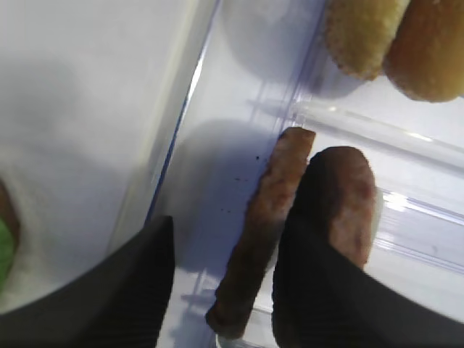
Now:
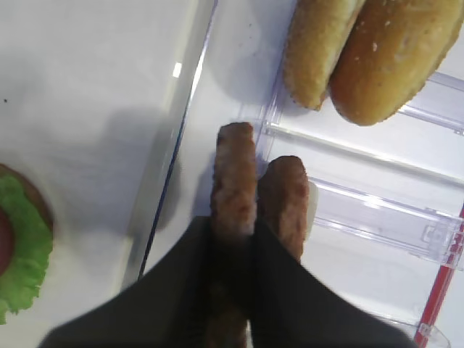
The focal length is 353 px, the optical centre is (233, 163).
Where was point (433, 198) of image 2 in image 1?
out of view
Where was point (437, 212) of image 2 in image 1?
out of view
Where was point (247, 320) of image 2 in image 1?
moved
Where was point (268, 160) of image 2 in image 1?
hidden
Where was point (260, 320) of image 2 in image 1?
on the gripper
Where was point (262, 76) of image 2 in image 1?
[291, 46]
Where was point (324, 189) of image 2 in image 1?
hidden
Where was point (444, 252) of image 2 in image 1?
out of view
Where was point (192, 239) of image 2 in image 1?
on the gripper
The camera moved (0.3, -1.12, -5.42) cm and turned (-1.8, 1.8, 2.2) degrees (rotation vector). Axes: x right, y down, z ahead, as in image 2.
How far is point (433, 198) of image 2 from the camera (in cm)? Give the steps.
Match in image 1: out of view, so can't triangulate
Depth ~ 27.0 cm
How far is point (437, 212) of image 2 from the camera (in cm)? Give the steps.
Match in image 1: out of view, so can't triangulate
Depth ~ 27.1 cm
